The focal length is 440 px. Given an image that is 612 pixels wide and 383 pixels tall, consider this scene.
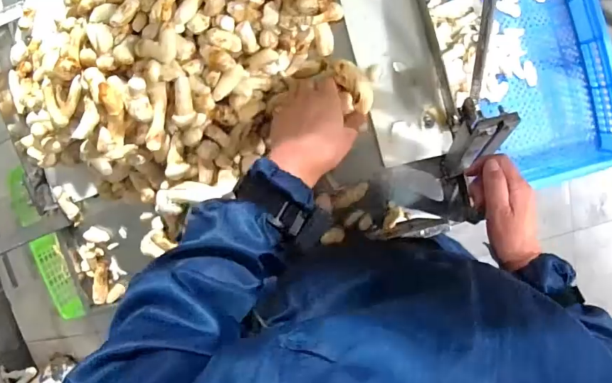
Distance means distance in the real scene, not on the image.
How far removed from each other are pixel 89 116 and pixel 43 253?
0.486 m

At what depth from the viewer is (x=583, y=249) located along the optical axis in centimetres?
134.2

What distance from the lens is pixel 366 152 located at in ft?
1.839

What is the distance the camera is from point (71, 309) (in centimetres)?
77.3

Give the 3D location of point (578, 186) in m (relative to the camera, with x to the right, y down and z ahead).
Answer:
(0.918, -0.032, 1.277)

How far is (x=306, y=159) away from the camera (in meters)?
0.431

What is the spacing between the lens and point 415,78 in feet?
1.766

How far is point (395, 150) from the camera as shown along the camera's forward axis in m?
0.550

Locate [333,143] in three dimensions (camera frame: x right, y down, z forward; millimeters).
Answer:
(28, -50, 454)

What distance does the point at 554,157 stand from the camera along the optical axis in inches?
30.36

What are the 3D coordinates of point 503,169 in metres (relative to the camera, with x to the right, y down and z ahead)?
(0.208, -0.026, 0.430)

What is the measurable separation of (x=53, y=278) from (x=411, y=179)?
0.719 meters

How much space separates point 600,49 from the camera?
0.663 metres

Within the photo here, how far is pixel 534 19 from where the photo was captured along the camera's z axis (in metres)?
0.738
